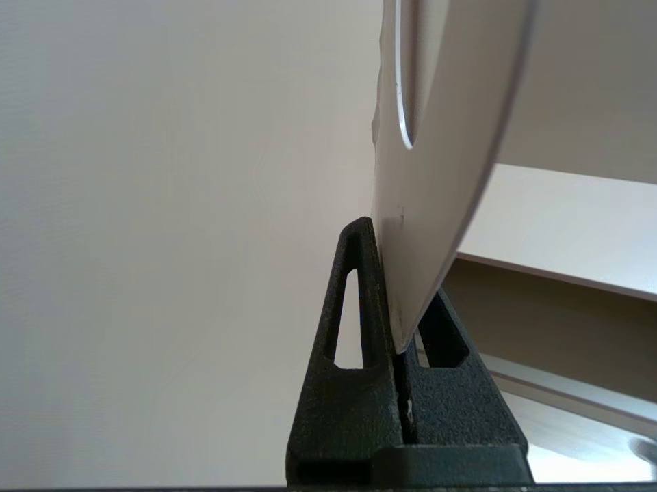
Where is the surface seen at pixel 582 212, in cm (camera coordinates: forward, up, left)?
(110.3, 8.6, -64.5)

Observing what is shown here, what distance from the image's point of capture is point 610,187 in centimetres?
117.8

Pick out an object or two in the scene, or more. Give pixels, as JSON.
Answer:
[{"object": "sign", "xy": [445, 157]}]

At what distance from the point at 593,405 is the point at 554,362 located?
0.135m

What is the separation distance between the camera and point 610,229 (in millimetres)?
1041

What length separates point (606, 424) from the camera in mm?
1067

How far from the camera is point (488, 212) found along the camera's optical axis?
1.102m

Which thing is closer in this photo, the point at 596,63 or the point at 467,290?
the point at 596,63

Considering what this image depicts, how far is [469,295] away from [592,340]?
0.352m

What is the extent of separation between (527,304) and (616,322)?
24.7 centimetres

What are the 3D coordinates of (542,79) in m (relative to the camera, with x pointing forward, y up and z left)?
(1.088, 0.415, -0.533)

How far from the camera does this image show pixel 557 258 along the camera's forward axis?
3.197 feet

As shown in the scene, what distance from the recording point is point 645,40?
953mm

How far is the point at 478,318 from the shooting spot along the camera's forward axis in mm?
1278

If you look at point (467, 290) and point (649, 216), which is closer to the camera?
point (649, 216)

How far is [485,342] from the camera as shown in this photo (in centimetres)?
121.5

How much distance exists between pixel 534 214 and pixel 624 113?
0.322 m

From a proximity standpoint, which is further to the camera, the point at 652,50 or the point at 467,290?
the point at 467,290
